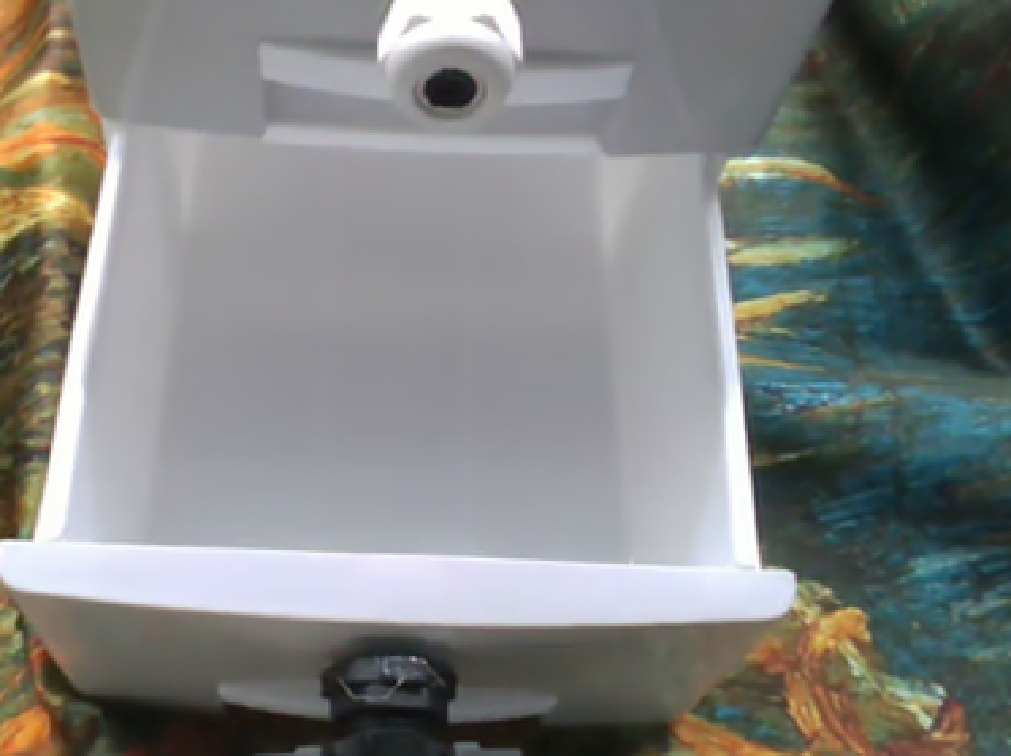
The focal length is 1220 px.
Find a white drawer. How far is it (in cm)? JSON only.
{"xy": [399, 361], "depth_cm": 37.3}
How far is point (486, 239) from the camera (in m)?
0.393
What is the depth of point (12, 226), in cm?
37.1
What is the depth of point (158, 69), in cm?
28.6
